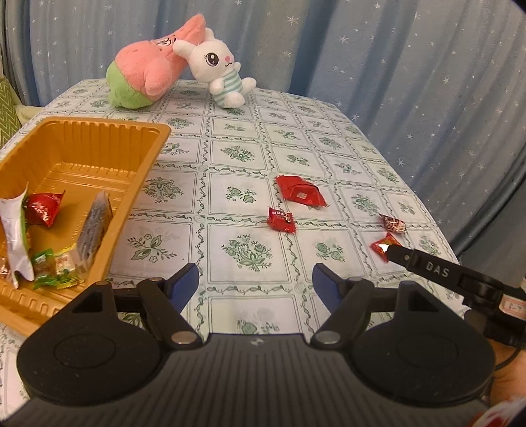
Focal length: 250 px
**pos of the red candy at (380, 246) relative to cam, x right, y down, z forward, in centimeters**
16.4, 5.1, 29.0

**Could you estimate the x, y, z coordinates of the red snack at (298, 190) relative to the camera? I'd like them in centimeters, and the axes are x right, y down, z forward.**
5.6, -2.3, 31.8

